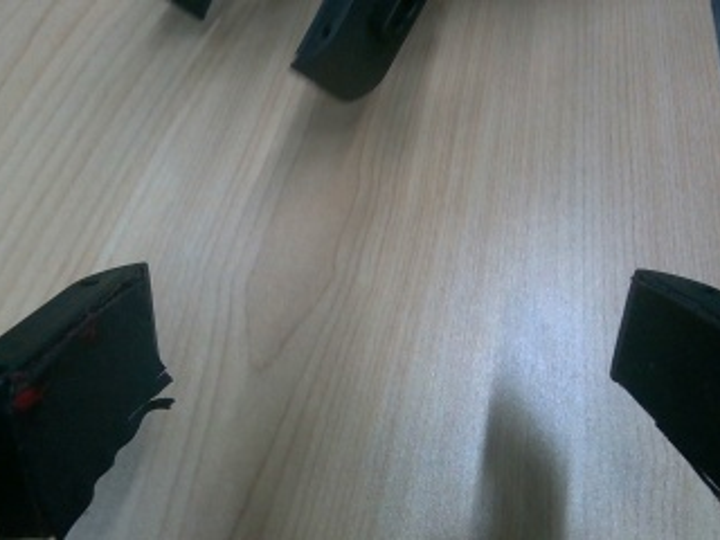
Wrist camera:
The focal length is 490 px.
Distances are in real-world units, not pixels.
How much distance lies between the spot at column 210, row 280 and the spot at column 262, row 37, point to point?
Approximately 10.3 centimetres.
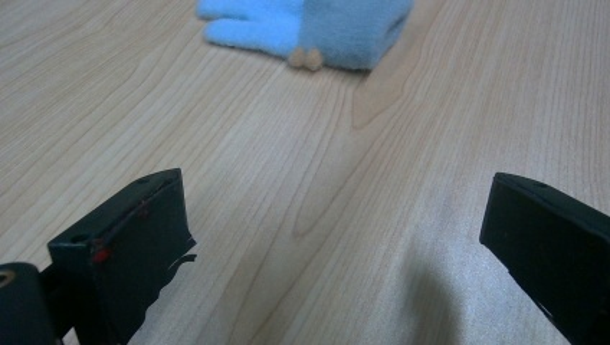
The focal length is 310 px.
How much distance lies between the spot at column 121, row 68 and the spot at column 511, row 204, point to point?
Approximately 19.8 centimetres.
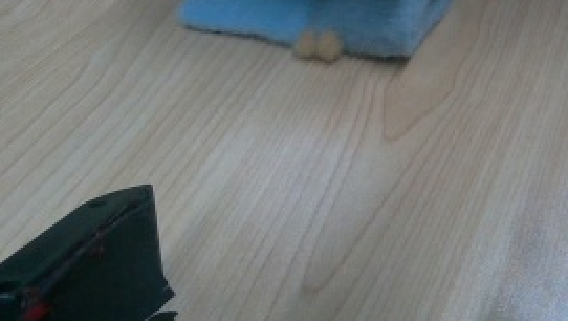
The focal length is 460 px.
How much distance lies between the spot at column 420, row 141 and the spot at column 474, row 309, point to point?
Approximately 5.8 centimetres.
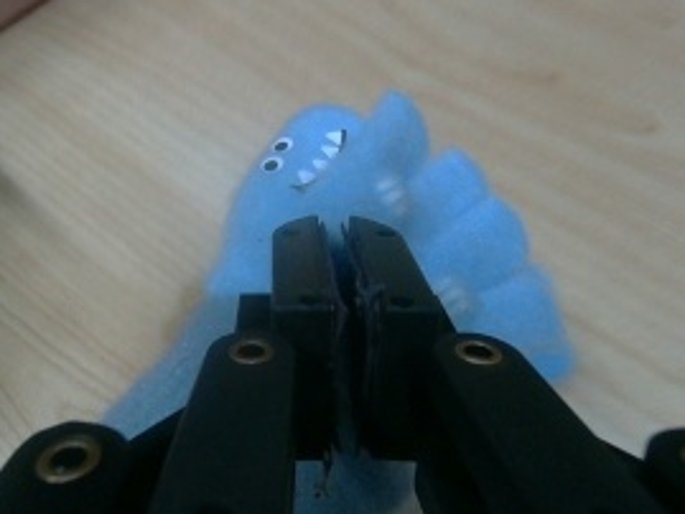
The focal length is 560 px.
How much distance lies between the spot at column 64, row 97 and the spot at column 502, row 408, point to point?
Approximately 22.9 centimetres.
